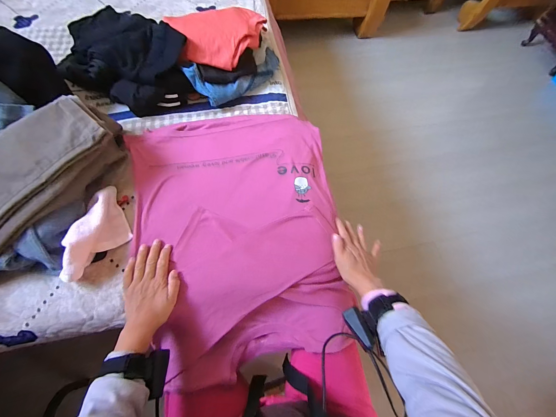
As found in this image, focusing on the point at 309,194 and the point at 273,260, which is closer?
the point at 273,260

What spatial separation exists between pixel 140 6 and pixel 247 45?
54.7 cm

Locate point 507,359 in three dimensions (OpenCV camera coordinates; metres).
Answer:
(0.935, 0.616, 1.029)

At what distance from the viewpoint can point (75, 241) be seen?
44.4 cm

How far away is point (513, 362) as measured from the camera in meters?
1.011

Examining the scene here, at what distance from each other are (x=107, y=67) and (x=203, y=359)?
0.704 metres

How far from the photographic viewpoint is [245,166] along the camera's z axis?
1.983ft

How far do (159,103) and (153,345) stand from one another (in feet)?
1.839

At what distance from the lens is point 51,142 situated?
0.477 meters

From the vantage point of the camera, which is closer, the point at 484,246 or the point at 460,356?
the point at 460,356

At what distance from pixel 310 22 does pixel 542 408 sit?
2316mm

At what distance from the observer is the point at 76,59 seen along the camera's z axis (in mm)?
695

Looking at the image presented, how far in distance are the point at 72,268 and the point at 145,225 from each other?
137 millimetres

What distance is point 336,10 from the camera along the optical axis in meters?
1.419

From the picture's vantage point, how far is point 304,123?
0.674 m

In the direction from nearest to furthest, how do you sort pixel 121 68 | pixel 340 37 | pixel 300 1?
pixel 121 68
pixel 300 1
pixel 340 37

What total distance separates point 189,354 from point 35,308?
0.921ft

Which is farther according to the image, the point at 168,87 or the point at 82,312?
the point at 168,87

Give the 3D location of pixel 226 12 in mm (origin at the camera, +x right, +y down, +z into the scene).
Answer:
(-136, -516, 665)

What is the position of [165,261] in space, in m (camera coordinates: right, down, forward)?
(-0.219, 0.103, 0.492)

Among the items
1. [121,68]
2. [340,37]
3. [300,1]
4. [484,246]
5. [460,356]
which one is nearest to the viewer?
[121,68]

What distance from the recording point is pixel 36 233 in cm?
44.6

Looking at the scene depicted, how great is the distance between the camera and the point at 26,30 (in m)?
0.784
